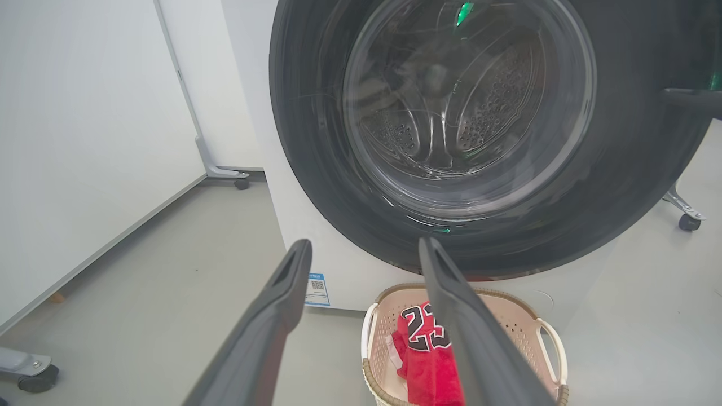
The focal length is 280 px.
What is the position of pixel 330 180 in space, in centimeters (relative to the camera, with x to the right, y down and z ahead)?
(-4.6, -2.7, 41.0)

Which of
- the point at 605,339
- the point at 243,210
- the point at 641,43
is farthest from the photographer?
the point at 243,210

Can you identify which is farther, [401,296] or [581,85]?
[401,296]

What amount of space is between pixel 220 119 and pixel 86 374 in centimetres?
76.2

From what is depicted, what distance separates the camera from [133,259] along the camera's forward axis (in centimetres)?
77.7

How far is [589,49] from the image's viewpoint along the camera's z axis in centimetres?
28.4

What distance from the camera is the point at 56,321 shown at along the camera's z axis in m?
0.612

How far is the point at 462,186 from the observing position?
434 mm

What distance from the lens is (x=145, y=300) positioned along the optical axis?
2.164 feet

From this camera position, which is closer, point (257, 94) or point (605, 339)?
point (257, 94)

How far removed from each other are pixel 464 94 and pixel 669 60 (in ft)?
0.672

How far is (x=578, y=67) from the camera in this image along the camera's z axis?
30.6cm

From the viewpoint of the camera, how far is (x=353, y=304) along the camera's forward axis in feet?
1.932

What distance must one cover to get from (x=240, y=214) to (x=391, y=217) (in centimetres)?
70.4

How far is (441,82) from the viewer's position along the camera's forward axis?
0.383m

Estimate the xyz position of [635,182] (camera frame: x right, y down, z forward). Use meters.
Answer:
(0.287, -0.017, 0.283)

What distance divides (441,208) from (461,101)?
0.159 meters
